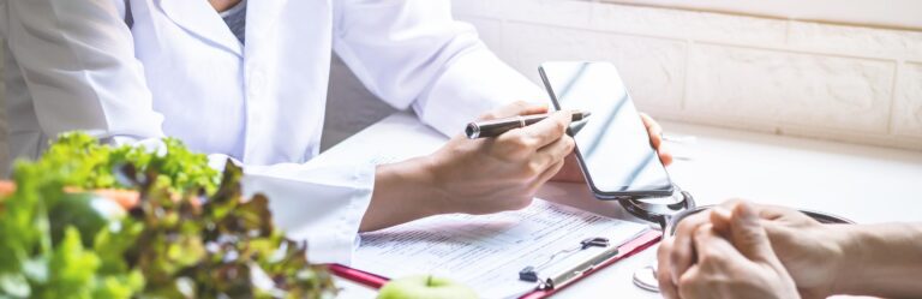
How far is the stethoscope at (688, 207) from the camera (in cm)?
134.9
